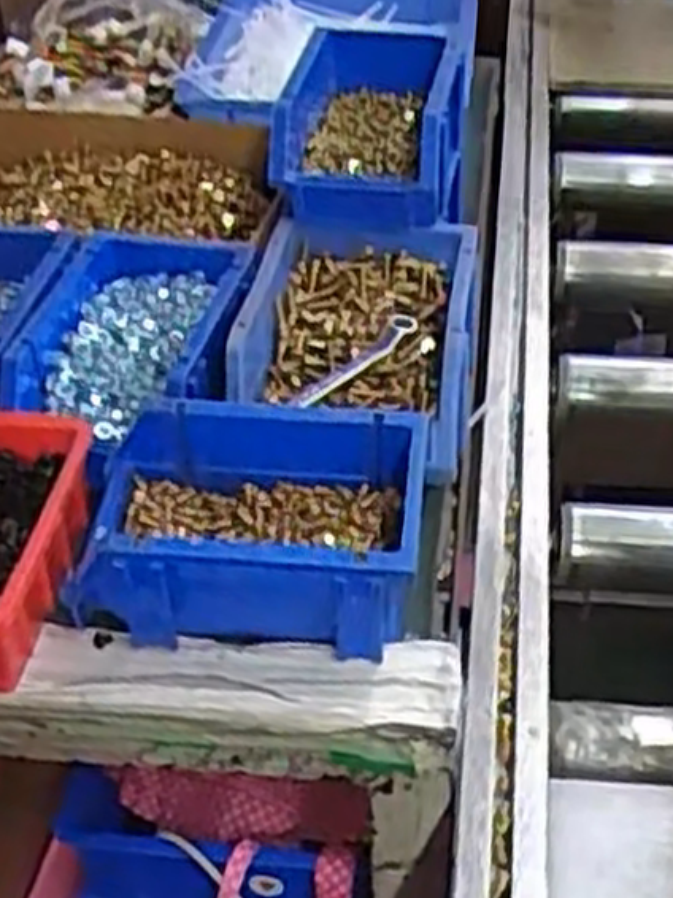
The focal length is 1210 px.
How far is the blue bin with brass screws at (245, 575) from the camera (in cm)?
57.6
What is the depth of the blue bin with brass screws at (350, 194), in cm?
76.8
